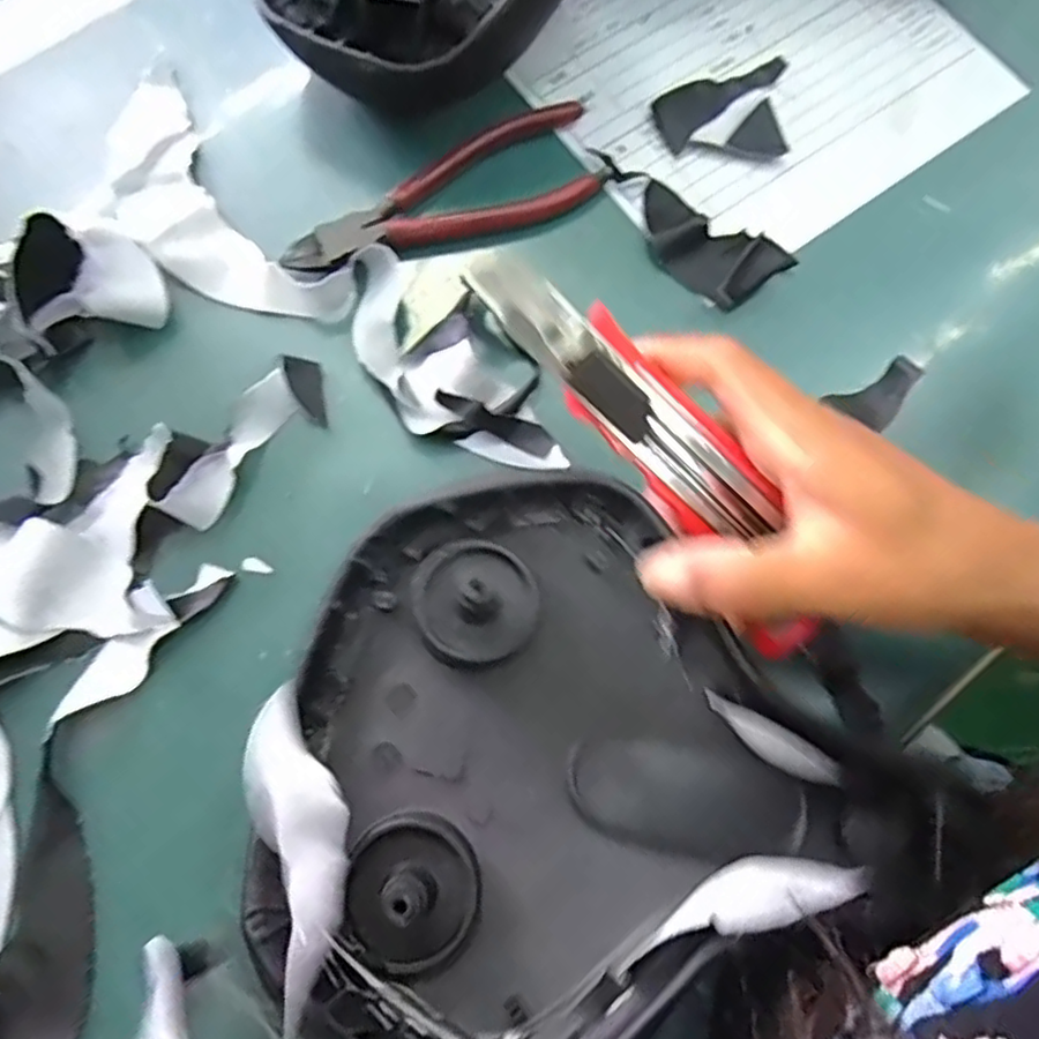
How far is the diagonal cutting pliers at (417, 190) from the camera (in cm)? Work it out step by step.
Edge pixels: (284, 252), (578, 117)
Physical span across the line of sight ≈ 14.8 cm
Apparent span = √((578 − 284)² + (252 − 117)²) = 324 px
Focal length ≈ 740 px
Depth = focal length × physical span / apparent span = 740 × 14.8 / 324 = 33.8 cm
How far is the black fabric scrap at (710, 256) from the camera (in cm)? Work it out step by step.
Edge pixels: (644, 188), (795, 266)
Physical span across the line of sight ≈ 7.7 cm
Apparent span = √((795 − 644)² + (266 − 188)²) = 170 px
Depth = focal length × physical span / apparent span = 740 × 7.7 / 170 = 33.5 cm
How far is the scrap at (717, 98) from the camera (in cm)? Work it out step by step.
Edge pixels: (665, 145), (782, 58)
Physical span across the line of sight ≈ 7.1 cm
Apparent span = √((782 − 665)² + (145 − 58)²) = 146 px
Depth = focal length × physical span / apparent span = 740 × 7.1 / 146 = 36.0 cm
